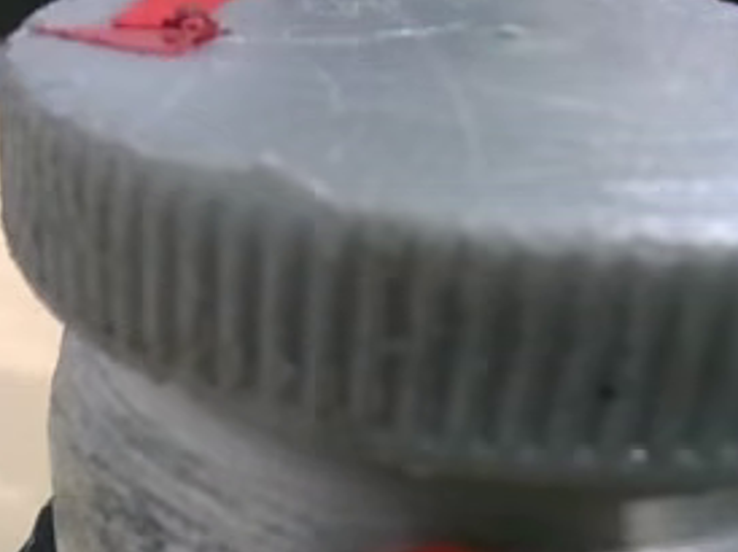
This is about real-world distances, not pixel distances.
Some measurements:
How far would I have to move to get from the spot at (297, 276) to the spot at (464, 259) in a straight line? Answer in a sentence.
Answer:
Going straight from the spot at (297, 276) to the spot at (464, 259) covers 0.8 cm.
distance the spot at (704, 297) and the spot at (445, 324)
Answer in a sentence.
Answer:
The distance of the spot at (704, 297) from the spot at (445, 324) is about 1.2 cm.
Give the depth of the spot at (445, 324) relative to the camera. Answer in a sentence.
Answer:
The spot at (445, 324) lies at roughly 5.3 cm from the camera.
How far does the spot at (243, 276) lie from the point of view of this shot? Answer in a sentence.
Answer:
The spot at (243, 276) lies at roughly 5.4 cm from the camera.
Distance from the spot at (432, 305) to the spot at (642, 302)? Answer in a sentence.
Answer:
Between the spot at (642, 302) and the spot at (432, 305), the distance is 1.0 cm.
